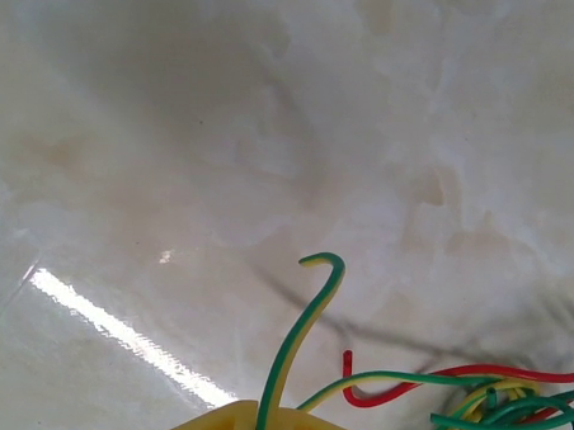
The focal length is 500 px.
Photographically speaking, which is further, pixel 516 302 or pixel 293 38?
pixel 516 302

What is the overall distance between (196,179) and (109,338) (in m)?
0.058

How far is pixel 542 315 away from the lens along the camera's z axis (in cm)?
18.5

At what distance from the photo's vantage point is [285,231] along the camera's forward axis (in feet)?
0.511

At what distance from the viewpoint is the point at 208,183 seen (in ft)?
0.483

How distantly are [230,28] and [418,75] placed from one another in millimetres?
56

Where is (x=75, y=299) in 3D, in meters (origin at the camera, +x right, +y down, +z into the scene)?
(-0.064, 0.026, 0.148)

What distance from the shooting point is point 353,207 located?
0.520ft

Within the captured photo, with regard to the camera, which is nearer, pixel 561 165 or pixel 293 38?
pixel 293 38

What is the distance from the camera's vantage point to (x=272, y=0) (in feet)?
0.453

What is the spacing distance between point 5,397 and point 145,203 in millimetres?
79

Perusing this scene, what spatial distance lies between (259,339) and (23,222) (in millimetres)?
81

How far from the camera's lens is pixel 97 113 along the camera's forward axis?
13.6 centimetres

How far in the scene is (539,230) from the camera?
0.573 feet

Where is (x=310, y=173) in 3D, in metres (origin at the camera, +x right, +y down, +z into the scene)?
(0.007, -0.012, 0.153)

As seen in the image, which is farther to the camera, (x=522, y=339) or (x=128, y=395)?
(x=522, y=339)

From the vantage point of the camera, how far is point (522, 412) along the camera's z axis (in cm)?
18.5

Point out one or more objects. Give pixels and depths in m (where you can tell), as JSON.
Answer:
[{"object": "green-and-yellow wire", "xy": [287, 345]}, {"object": "table", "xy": [118, 133], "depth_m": 0.138}]
